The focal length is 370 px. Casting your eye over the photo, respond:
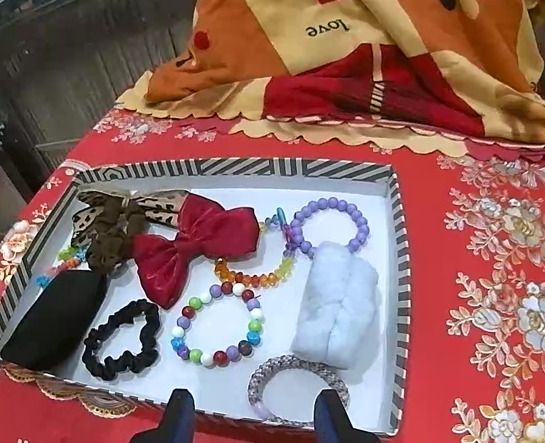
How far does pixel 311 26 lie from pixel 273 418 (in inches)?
19.06

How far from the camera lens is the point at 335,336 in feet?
0.695

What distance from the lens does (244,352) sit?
9.49 inches

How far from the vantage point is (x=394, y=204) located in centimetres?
29.6

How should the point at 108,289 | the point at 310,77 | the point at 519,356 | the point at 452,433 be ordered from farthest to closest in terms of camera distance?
the point at 310,77 → the point at 108,289 → the point at 519,356 → the point at 452,433

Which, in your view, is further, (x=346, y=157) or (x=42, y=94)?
(x=42, y=94)

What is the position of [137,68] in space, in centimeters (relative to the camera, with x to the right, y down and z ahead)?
(-30.2, -37.5, 78.9)

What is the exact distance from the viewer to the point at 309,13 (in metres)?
0.475

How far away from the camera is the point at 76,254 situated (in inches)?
12.83

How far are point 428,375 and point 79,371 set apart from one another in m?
0.261

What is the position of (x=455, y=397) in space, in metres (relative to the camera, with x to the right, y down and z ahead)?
(0.126, 0.111, 0.209)

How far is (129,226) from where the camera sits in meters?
0.320

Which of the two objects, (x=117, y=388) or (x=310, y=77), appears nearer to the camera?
(x=117, y=388)

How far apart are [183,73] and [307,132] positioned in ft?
0.821

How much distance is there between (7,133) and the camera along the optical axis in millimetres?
1022

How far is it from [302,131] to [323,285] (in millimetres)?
246

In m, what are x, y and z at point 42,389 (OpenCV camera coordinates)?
(-0.188, 0.128, 0.238)

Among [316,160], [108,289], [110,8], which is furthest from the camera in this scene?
[110,8]

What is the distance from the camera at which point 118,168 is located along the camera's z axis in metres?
0.371

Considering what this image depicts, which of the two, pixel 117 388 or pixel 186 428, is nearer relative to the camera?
pixel 186 428

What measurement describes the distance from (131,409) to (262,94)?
0.383 meters

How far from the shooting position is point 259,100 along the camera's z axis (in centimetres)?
45.7

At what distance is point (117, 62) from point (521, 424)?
95.5 centimetres
